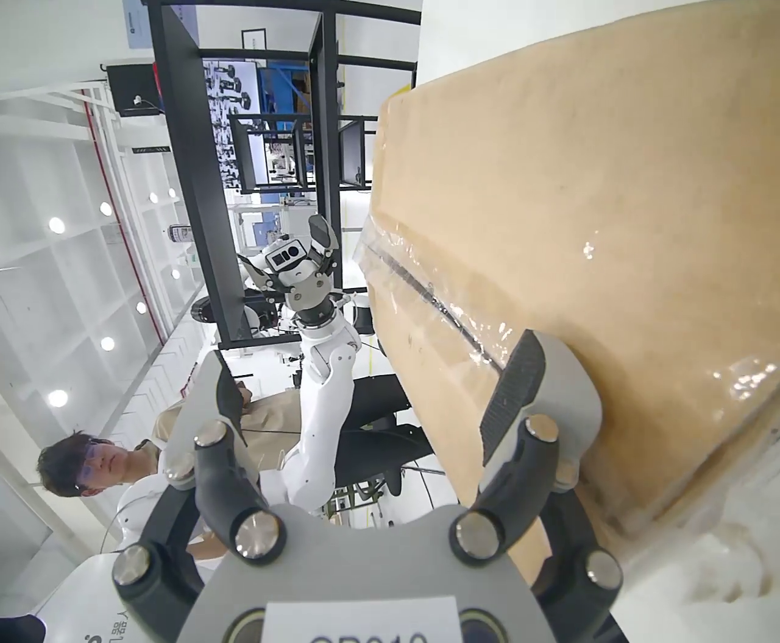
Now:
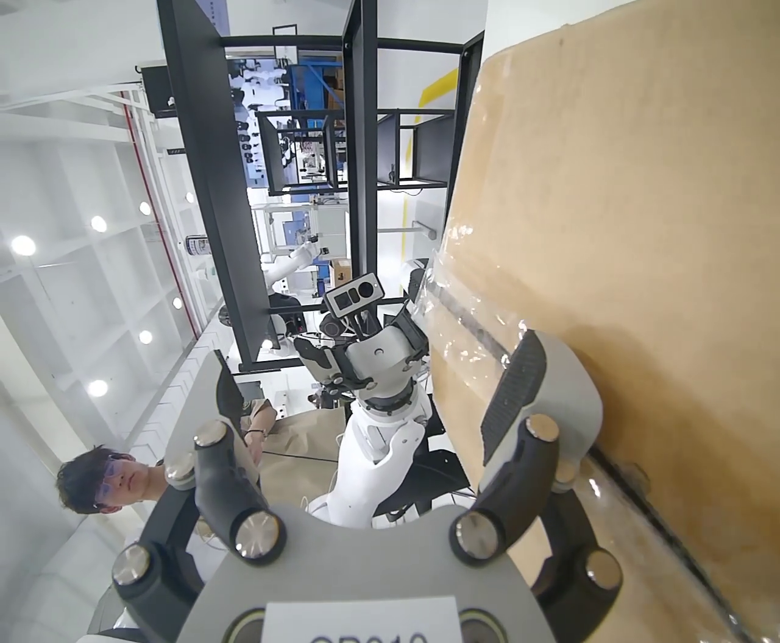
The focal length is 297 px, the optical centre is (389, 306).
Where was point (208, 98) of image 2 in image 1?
[190, 104]
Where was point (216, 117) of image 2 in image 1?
[196, 121]
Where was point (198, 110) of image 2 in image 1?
[182, 114]
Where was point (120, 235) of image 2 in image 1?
[80, 238]
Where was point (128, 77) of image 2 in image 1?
[93, 75]
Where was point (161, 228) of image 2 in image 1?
[123, 229]
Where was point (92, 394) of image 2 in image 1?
[52, 404]
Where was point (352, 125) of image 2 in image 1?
[318, 130]
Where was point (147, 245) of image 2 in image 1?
[108, 247]
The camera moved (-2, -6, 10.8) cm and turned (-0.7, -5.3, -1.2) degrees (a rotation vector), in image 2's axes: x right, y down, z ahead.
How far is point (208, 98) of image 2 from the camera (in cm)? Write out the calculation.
Match in image 1: (190, 104)
Lens distortion: too large to triangulate
Depth by eye ~ 57.5 cm
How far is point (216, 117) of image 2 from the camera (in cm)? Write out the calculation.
Match in image 1: (196, 121)
Lens distortion: too large to triangulate
Depth by eye ~ 61.5 cm
